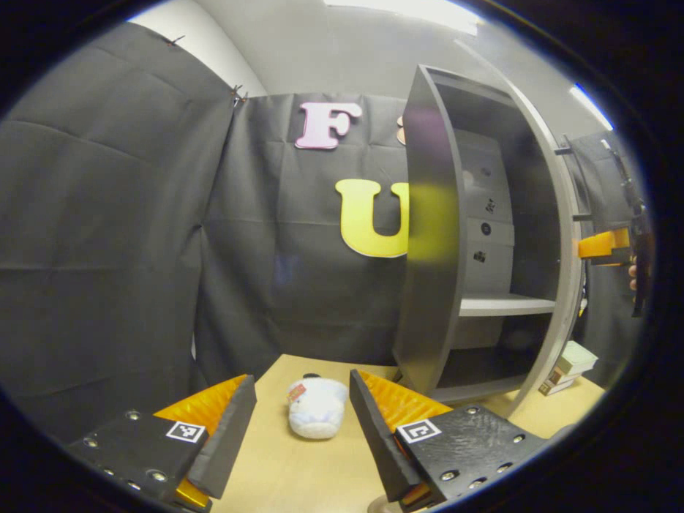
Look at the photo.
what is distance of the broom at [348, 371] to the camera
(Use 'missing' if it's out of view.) missing
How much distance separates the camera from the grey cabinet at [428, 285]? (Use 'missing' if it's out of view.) 47.9 cm
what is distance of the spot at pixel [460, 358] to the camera 53.4 cm
